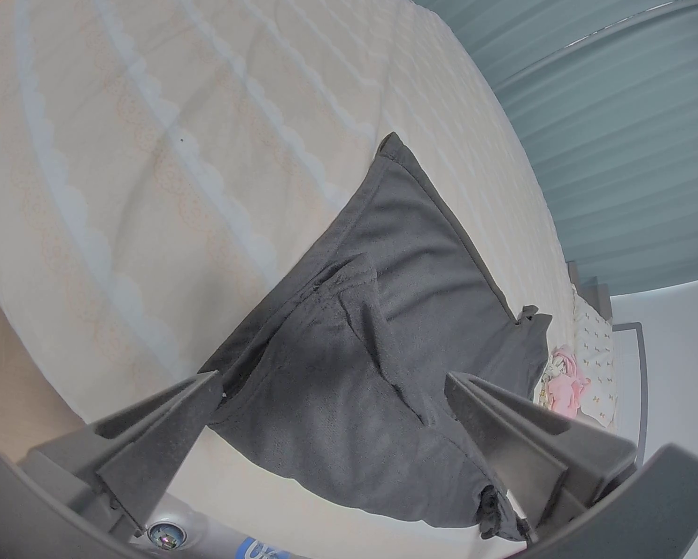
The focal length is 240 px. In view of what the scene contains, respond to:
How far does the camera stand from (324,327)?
160 mm

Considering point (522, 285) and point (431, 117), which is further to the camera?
point (522, 285)

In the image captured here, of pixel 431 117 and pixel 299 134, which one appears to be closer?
pixel 299 134

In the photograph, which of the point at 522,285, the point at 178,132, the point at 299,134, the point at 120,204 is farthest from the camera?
the point at 522,285

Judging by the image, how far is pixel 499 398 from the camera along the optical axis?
72 mm

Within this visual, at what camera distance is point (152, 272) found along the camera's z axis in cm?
10.5

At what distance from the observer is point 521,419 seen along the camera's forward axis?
57 millimetres

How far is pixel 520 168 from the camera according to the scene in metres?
0.713

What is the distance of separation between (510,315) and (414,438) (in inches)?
11.39

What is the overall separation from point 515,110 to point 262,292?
1.626 meters

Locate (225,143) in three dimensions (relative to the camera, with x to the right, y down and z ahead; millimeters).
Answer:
(-82, -90, 136)

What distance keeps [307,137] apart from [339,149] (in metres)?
0.032

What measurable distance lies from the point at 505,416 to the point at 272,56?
29.4cm

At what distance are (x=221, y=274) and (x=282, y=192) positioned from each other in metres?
0.071

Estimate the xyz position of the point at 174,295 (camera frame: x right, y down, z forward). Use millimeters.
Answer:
(-92, 10, 112)

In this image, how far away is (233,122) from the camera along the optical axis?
14.1 cm

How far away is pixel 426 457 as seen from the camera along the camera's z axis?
0.204 meters

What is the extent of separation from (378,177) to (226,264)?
0.508 feet

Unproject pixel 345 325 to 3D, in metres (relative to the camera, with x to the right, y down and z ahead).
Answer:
(-0.002, 0.032, 0.170)

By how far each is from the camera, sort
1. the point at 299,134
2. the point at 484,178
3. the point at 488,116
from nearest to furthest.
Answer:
the point at 299,134 < the point at 484,178 < the point at 488,116

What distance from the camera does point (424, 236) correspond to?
9.57 inches

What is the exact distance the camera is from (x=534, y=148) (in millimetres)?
1105

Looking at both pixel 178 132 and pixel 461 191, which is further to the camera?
pixel 461 191
